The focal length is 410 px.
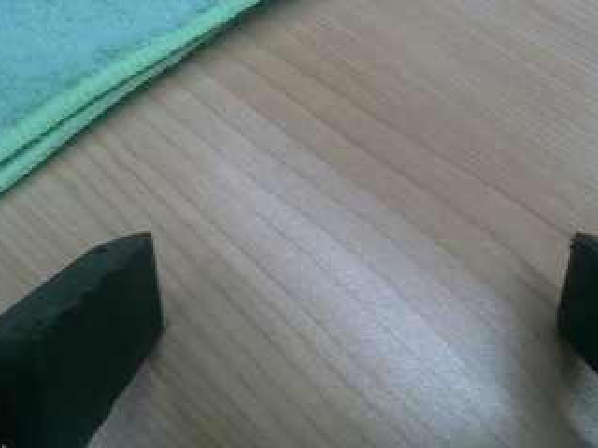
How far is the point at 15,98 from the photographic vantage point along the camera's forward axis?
121 mm

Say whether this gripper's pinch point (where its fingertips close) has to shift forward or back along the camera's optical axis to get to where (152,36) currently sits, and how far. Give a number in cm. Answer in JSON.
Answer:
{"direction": "forward", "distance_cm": 1.8}

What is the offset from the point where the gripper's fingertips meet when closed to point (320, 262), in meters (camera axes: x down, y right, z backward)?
(0.003, -0.010, 0.009)

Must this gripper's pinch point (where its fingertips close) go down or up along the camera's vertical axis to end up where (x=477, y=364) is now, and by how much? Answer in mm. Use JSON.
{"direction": "down", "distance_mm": 26}

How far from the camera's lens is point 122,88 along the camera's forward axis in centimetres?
12.7

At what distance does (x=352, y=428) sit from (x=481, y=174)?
0.075m

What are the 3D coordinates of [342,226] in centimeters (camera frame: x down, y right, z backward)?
(0.1, 1.2, -10.7)

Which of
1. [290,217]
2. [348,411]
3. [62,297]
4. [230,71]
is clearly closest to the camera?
[62,297]

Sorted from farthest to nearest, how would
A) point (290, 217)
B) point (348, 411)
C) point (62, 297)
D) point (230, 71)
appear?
point (230, 71), point (290, 217), point (348, 411), point (62, 297)

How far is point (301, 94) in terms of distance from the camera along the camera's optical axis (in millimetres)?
128

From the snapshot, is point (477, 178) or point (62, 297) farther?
point (477, 178)

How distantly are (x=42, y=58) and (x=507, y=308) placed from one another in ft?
0.491

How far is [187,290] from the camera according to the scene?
0.102 m

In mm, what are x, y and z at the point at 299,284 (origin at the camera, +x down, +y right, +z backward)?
(15, 0, -101)

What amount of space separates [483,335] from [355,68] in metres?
0.090

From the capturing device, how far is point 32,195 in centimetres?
11.7

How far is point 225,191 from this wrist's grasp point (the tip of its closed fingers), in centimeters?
3.9

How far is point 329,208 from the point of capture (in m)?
0.110

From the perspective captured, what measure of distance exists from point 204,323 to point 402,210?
0.058 meters

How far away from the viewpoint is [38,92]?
0.121 metres

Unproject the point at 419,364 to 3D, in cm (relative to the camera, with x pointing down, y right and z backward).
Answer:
(3.2, 2.8, -9.1)

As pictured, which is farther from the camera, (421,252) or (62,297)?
(421,252)

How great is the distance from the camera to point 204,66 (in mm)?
135

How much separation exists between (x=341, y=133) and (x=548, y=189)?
61mm

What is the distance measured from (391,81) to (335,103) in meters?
0.020

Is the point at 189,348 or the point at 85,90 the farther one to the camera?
the point at 85,90

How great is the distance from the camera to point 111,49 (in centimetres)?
12.8
